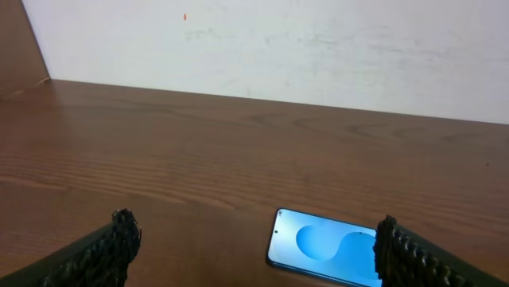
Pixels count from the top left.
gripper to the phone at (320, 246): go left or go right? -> right
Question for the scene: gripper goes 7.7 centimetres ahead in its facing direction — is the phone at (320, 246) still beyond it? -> Yes
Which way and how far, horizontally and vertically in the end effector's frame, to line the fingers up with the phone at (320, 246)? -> Right by 6.9 centimetres and down by 14.8 centimetres
